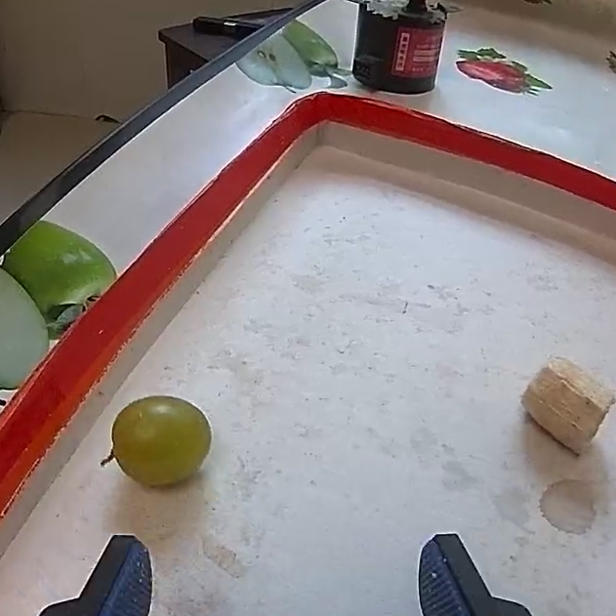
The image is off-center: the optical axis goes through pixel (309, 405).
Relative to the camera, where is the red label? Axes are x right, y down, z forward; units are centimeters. (8.7, -21.8, 33.2)
